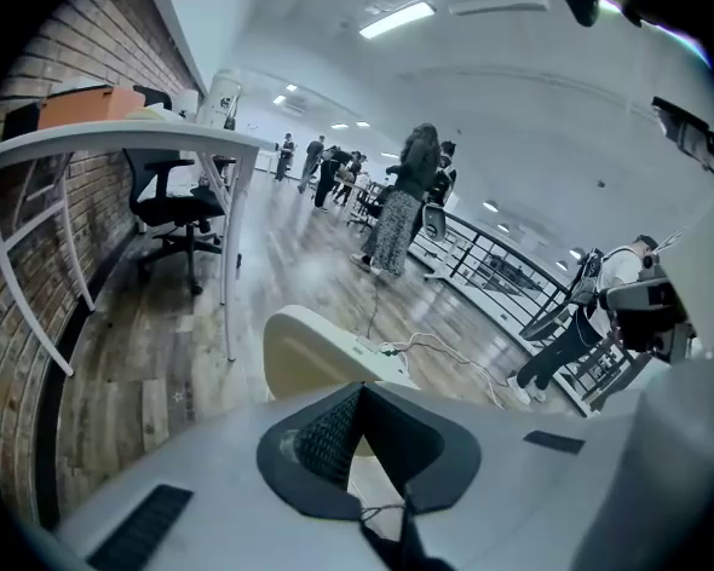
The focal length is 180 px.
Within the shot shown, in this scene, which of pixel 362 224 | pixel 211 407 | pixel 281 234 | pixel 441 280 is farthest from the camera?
pixel 362 224

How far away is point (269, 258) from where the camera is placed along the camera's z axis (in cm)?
138.1

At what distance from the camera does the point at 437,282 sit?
8.731ft

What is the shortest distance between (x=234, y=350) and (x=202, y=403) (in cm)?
23.1

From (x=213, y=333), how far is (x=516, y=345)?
3205 millimetres

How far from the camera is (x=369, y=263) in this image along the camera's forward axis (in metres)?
2.04

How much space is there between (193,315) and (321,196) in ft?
11.16

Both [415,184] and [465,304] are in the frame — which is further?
[465,304]

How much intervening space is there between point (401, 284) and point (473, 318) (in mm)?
1088

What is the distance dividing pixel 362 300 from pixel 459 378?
90.8 centimetres

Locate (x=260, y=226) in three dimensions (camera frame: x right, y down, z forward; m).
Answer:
(-1.036, -0.641, 1.811)

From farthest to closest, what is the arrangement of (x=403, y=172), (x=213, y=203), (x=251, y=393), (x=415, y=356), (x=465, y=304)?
(x=465, y=304) → (x=403, y=172) → (x=415, y=356) → (x=213, y=203) → (x=251, y=393)

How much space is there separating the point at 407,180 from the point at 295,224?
1510mm

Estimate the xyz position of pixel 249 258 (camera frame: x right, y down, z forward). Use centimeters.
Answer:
(-80.7, -21.1, 126.8)

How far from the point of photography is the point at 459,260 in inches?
108.45

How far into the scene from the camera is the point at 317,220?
2847 mm

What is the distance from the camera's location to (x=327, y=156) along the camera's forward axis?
3025mm

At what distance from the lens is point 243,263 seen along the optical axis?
1192 millimetres

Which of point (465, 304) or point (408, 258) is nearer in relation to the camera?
point (465, 304)

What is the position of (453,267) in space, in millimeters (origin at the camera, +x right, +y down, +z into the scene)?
(1613, -305, 2868)

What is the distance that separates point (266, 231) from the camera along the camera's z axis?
176.6cm

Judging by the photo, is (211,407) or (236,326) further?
(236,326)

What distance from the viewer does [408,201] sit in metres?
1.49
